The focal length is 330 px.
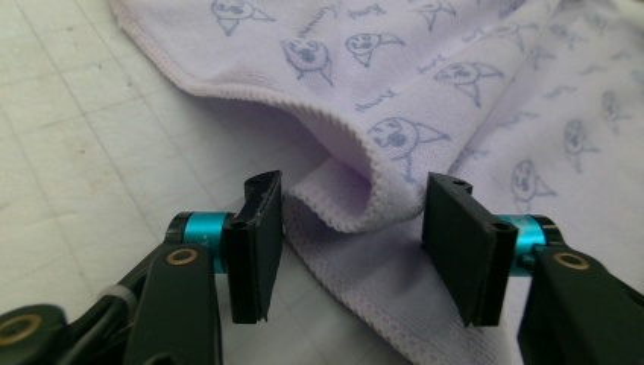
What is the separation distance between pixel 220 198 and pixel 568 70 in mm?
233

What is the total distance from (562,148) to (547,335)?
0.144 meters

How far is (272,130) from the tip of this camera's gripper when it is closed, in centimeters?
4.1

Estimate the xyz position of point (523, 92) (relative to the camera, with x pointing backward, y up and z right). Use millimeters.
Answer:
(-188, 51, 116)

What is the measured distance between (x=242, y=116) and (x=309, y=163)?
0.117ft

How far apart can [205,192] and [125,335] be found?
0.055m

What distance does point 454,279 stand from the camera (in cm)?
8.0

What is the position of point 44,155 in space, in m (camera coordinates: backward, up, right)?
(-0.103, 0.008, -0.088)

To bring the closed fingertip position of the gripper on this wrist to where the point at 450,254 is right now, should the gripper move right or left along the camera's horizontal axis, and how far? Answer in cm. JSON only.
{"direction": "right", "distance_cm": 2.2}

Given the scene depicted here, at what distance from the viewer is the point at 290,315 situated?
9.6cm

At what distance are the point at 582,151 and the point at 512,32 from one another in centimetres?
7.8

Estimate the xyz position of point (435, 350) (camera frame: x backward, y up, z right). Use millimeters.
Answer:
(-83, -43, 29)

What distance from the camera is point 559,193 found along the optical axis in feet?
0.503

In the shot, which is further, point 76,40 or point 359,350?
point 76,40

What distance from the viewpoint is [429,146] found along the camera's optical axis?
12.2cm

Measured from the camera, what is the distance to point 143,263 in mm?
71

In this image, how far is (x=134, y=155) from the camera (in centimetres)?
11.1

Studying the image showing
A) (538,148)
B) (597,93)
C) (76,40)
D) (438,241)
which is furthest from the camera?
(597,93)

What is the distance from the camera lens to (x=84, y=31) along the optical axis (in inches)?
5.35

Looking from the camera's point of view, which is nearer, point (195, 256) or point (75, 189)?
point (195, 256)

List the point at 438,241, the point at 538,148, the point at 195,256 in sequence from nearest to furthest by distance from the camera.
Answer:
the point at 195,256, the point at 438,241, the point at 538,148

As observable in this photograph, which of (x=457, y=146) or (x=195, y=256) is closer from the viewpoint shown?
(x=195, y=256)

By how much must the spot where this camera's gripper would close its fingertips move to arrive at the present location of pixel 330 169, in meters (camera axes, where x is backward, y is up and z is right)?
(0.013, 0.010, -0.008)

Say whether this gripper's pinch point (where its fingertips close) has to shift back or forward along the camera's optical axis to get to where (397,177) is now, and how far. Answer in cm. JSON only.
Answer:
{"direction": "back", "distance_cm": 2.4}

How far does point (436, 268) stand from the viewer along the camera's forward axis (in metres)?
0.090

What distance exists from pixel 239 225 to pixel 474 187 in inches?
3.88

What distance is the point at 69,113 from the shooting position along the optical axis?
0.373 ft
